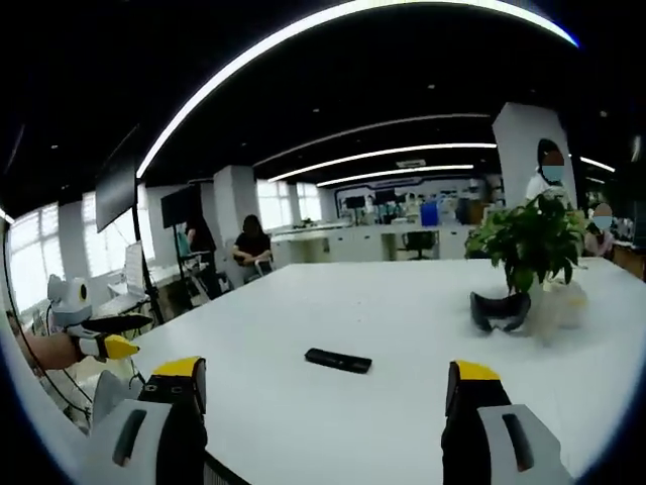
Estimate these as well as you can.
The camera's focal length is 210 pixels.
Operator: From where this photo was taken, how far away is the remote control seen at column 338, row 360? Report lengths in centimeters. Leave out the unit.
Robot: 40.9
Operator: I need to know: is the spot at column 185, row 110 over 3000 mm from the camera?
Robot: nope
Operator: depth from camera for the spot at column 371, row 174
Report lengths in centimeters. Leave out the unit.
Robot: 463.6
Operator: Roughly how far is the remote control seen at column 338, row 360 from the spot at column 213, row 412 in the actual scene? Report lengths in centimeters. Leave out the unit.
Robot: 28.0
